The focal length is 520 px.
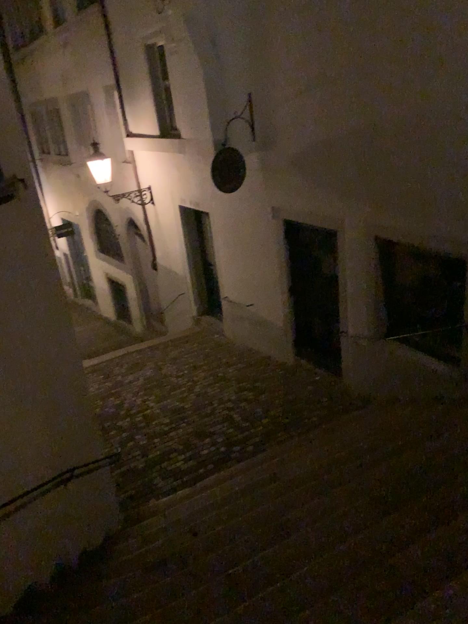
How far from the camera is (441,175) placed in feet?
15.3

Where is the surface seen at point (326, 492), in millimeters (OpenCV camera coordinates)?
(674, 1345, 3703)

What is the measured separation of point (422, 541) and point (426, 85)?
11.8 feet

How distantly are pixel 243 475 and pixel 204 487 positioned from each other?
1.29ft

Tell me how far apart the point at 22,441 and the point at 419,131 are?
4105mm

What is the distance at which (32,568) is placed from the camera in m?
3.39

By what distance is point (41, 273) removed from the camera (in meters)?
3.60

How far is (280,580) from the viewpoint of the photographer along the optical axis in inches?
103

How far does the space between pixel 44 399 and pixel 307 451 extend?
2529 millimetres

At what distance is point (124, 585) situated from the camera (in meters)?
3.30

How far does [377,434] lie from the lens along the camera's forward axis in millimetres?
4742

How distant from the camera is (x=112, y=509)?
4543 mm

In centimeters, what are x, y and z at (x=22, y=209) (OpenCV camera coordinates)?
(-142, -64, 346)

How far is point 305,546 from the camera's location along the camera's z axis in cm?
294

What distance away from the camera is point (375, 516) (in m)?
2.99

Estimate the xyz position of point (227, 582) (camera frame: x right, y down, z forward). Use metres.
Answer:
(-0.03, 1.52, 2.83)

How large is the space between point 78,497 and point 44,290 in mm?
1646
